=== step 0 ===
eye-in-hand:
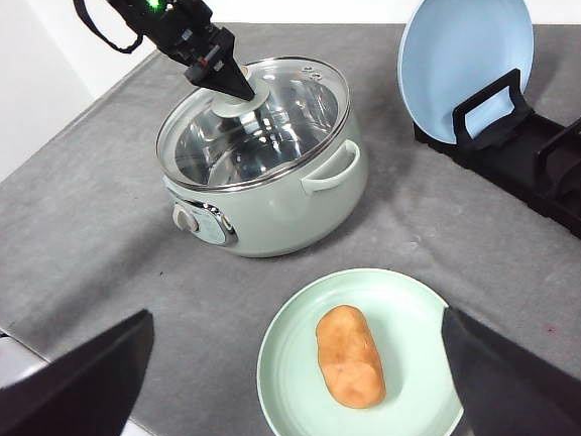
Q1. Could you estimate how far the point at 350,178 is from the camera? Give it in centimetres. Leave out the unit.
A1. 49.6

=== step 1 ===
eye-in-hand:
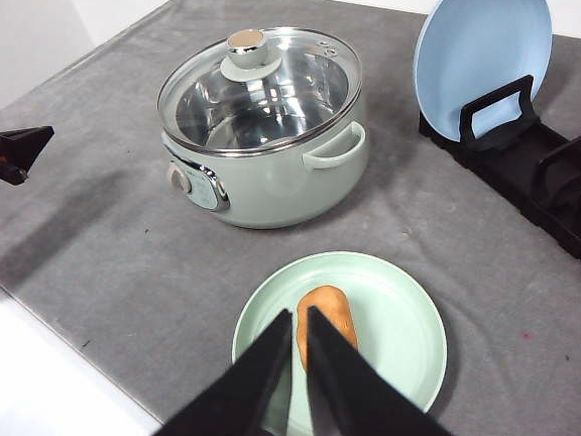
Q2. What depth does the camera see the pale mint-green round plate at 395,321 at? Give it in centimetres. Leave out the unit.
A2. 45.3

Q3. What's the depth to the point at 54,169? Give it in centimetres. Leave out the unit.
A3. 71.4

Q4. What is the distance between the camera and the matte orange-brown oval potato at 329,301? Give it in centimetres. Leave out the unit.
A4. 42.6

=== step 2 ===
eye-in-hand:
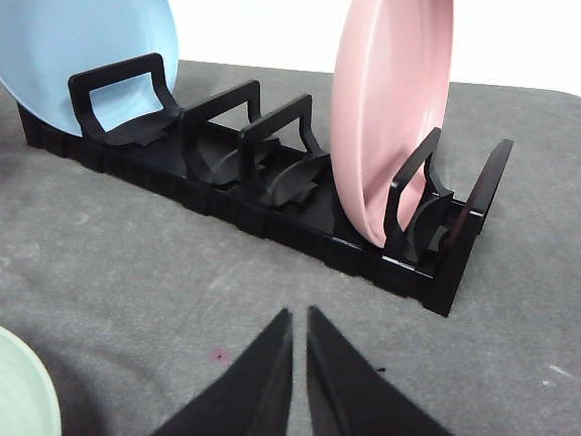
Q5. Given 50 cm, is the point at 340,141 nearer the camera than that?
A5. yes

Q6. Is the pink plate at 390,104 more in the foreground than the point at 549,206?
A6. yes

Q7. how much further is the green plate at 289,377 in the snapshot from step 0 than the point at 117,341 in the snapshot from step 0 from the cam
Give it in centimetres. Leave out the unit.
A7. 34.9

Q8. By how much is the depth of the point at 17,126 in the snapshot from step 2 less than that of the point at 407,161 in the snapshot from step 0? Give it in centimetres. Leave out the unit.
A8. 14.9

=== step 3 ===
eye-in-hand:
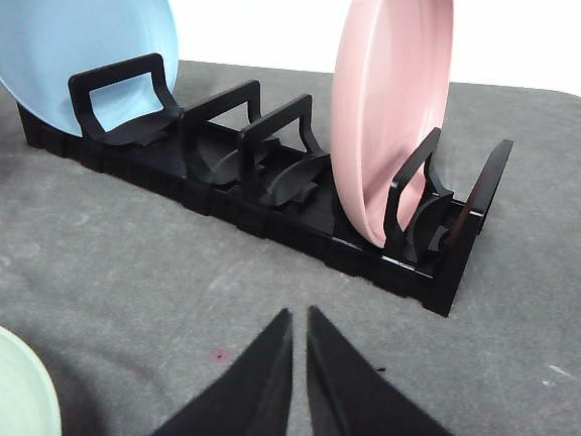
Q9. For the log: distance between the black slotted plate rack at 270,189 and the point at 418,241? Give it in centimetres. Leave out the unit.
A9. 11.6

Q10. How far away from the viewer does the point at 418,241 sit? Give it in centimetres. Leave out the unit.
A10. 31.3

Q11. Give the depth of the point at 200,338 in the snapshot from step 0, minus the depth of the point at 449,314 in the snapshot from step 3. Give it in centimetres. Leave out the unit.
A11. 23.3

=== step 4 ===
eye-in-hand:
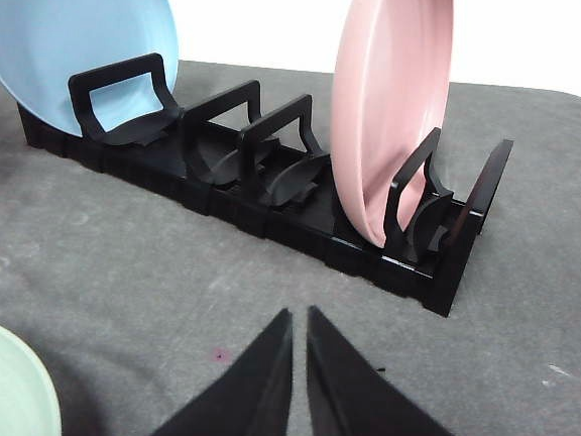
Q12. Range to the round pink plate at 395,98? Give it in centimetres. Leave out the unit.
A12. 35.2

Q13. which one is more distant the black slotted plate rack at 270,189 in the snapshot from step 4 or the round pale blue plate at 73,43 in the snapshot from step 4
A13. round pale blue plate

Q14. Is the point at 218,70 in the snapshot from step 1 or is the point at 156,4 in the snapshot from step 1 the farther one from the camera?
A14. point at 156,4 in the snapshot from step 1

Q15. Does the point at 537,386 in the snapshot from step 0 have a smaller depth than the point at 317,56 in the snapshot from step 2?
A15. yes

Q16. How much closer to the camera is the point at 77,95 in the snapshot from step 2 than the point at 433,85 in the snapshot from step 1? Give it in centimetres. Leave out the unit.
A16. 16.5

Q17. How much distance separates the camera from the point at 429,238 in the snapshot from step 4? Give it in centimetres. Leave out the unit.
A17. 32.8

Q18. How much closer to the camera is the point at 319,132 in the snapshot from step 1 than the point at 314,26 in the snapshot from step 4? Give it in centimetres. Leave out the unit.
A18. 20.1

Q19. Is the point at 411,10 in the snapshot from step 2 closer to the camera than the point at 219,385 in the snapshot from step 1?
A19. no

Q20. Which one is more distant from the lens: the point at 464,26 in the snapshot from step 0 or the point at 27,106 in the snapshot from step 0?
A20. point at 27,106 in the snapshot from step 0

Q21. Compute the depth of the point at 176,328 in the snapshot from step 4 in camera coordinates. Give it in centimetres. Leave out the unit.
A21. 26.7

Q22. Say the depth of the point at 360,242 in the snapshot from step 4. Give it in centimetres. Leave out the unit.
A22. 30.2

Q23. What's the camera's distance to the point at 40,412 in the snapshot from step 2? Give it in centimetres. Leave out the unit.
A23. 20.1

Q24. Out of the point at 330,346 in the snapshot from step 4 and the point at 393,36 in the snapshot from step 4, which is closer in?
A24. point at 330,346 in the snapshot from step 4

